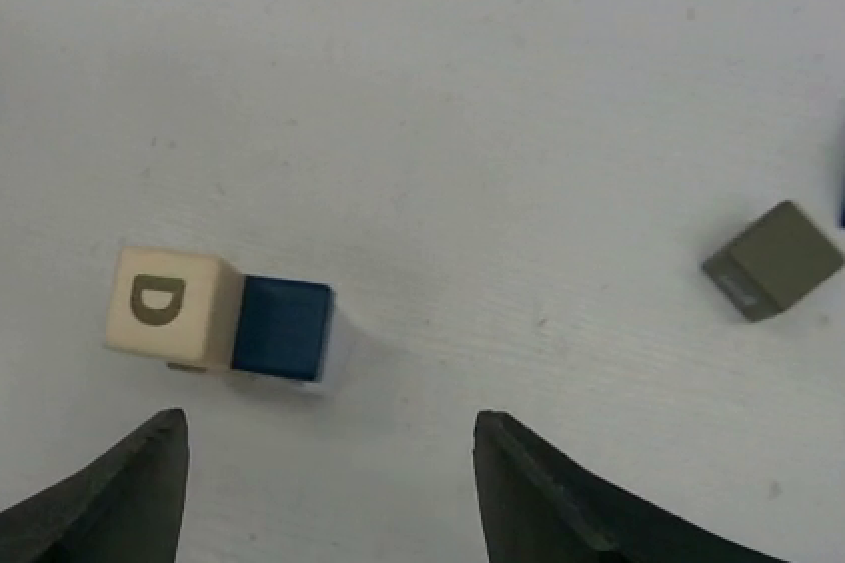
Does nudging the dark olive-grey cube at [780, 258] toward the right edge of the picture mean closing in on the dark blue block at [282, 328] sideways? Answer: No
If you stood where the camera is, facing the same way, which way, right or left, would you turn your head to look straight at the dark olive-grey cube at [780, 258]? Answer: Right
